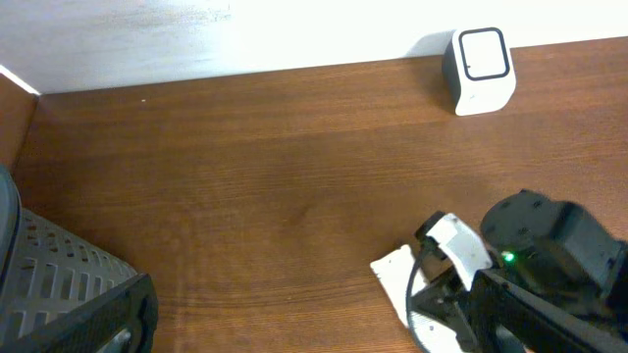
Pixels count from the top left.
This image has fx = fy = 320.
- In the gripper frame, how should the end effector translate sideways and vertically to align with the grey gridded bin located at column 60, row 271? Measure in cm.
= 22.7 left; 12.6 down
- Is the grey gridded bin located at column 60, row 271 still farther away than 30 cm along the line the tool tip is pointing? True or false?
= false
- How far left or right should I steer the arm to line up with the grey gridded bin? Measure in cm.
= 22.7 left
